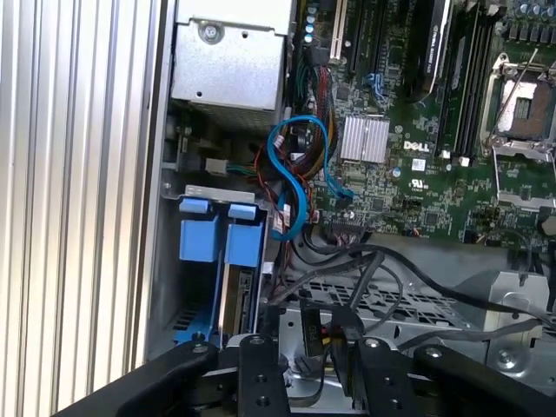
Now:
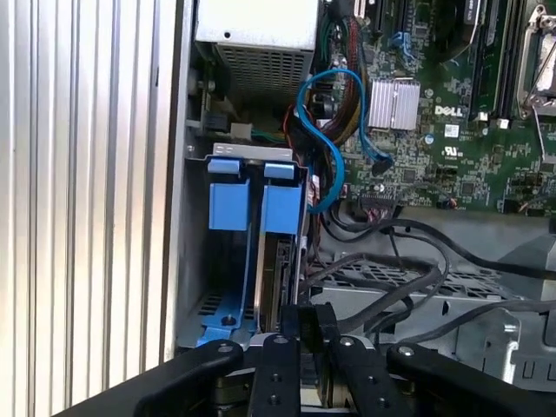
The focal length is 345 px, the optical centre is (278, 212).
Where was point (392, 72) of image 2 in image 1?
[365, 108]
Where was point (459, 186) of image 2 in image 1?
[423, 216]
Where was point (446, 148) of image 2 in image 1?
[413, 181]
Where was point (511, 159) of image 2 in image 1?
[473, 193]
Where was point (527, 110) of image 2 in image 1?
[489, 149]
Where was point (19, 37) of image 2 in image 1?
[22, 60]
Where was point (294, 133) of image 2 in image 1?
[266, 168]
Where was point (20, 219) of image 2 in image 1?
[16, 228]
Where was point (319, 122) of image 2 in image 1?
[292, 155]
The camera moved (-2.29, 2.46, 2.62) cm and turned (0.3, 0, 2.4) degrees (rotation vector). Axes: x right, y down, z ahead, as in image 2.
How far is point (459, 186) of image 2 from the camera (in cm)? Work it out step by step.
In image 1: (423, 216)
Lens distortion: small
Without the rotation = (423, 216) rotated by (-0.3, 0, -2.4) degrees = (423, 212)
Parallax in x = 423 - 459 = -36 px
Pixels from centre = 423 - 278 = 145 px
Depth = (focal length * move right - pixels from centre * move ahead) / parallax = (345 * (-2.29) - 145 * 2.62) / (-36) = (-790.05 - 379.9) / (-36) = -1169.95 / (-36) = 32.5 cm
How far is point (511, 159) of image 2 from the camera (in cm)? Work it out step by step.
In image 1: (473, 193)
Lens distortion: small
Without the rotation = (473, 193) rotated by (-0.3, 0, -2.4) degrees = (472, 187)
Parallax in x = 472 - 511 = -39 px
Pixels from centre = 472 - 278 = 194 px
Depth = (focal length * move right - pixels from centre * move ahead) / parallax = (345 * (-2.29) - 194 * 2.62) / (-39) = (-790.05 - 508.28) / (-39) = -1298.33 / (-39) = 33.3 cm
